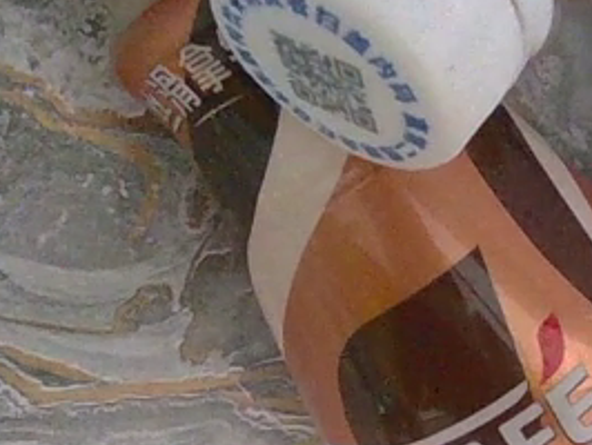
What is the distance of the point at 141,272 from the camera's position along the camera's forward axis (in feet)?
0.46

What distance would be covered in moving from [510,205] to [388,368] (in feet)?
0.08

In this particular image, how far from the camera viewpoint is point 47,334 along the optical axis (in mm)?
135

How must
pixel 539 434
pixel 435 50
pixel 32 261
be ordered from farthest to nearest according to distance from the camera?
pixel 32 261 → pixel 539 434 → pixel 435 50

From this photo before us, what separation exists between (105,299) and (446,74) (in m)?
0.08

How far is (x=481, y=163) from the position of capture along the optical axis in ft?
0.35

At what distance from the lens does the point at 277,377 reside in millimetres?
152

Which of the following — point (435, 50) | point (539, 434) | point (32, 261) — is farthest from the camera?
point (32, 261)

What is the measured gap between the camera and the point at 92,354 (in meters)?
0.14

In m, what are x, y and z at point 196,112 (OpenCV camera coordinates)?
(-0.012, -0.013, 0.111)

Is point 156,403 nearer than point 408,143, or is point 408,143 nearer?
point 408,143

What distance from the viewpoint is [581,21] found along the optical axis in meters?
0.17

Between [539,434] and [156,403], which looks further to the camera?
[156,403]

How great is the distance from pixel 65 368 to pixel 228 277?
29 mm

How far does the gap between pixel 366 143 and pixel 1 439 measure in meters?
0.08

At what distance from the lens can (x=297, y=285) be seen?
11.3 centimetres

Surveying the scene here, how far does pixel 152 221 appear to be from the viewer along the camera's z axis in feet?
0.46

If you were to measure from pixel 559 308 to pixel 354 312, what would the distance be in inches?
1.01

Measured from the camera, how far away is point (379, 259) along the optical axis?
10.6cm

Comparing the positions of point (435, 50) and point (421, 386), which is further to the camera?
point (421, 386)

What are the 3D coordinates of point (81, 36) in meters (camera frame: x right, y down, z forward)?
(-0.030, -0.026, 0.131)

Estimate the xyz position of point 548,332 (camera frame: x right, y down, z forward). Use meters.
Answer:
(0.031, 0.014, 0.106)

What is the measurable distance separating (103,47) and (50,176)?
0.02 metres
